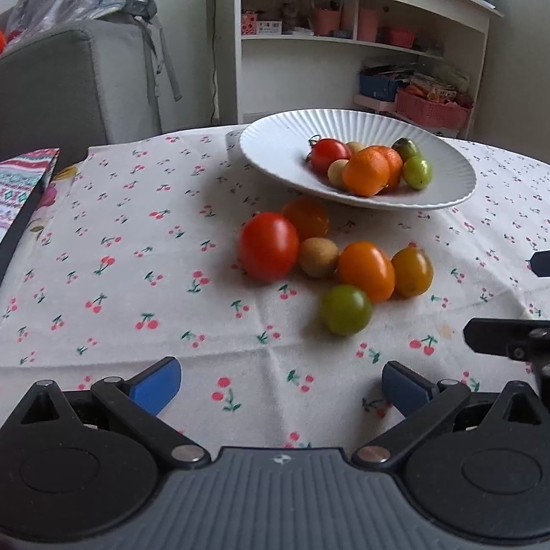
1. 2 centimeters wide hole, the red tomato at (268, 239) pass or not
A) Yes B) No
B
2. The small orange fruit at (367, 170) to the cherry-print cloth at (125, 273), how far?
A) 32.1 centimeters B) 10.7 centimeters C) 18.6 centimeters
C
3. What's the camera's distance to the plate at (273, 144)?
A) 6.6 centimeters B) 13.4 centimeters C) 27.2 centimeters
C
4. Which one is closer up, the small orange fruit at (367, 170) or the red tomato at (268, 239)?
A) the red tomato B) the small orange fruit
A
